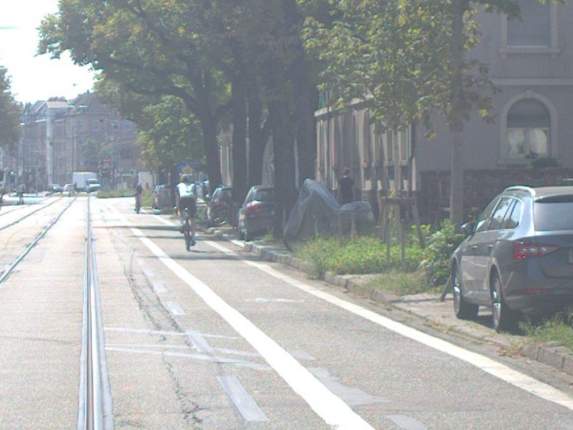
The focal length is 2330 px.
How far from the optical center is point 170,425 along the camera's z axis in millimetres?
14711

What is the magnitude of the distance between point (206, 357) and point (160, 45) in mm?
58447

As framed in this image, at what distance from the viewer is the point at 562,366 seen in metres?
20.1

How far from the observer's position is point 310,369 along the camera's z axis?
755 inches

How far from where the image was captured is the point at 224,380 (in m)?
18.2

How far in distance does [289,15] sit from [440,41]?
21.7 metres

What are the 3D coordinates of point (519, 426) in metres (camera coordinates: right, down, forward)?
(1.48, 1.34, 14.89)

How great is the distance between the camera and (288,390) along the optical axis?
17.1 meters

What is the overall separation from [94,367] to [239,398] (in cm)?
313

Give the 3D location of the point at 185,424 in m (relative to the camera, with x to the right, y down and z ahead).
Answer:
(-0.64, 1.32, 14.68)

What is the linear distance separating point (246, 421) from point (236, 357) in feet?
19.1

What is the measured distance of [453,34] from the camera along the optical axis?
32550mm

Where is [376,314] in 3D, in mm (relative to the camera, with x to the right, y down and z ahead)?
(1103, 1208, 28621)

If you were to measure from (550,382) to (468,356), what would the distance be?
8.01ft

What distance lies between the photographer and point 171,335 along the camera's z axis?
23597mm

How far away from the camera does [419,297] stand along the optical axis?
31.0 meters

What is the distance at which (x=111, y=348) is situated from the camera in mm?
21924
